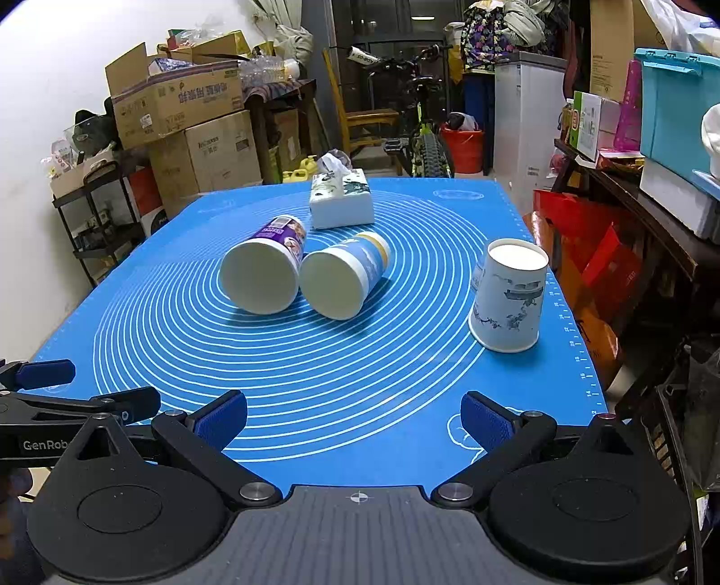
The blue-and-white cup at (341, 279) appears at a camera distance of 30 cm.
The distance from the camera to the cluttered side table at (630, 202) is 54 cm.
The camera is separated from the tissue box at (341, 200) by 46 cm.
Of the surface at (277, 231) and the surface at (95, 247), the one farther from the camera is the surface at (95, 247).
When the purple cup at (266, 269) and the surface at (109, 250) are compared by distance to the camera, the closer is the purple cup at (266, 269).
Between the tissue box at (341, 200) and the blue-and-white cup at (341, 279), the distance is 21 cm.
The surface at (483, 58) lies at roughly 142 cm from the camera.
